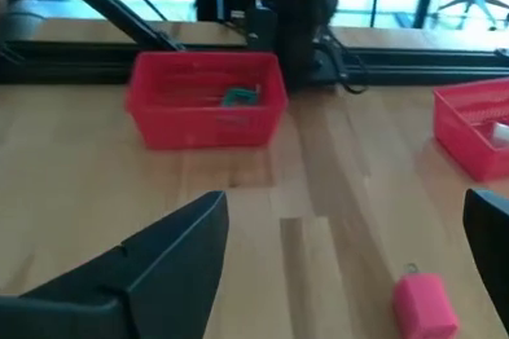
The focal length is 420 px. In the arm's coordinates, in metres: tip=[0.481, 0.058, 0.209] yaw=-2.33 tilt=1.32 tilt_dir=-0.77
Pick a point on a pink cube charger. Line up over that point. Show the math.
Pink cube charger: pixel (426, 316)
Going straight down, the gripper lands: below the image
Error right in the image: about 0.075 m
Error up in the image: about 0.081 m
Image right, in the arm's axes = (cos(yaw), sin(yaw)) = (cos(-2.33), sin(-2.33)) = (-0.688, -0.725)
Image up, in the arm's axes = (-sin(yaw), cos(yaw)) = (0.725, -0.688)
Move = error right * image right + error up * image up = 0.075 * (-0.688, -0.725) + 0.081 * (0.725, -0.688) = (0.007, -0.110) m
New position = tip + move = (0.481, 0.058) + (0.007, -0.110) = (0.488, -0.052) m
Distance to move = sqrt(0.007^2 + (-0.110)^2) = 0.110 m
Lined up to begin with (within 0.02 m)? 0.110 >= 0.02, so no
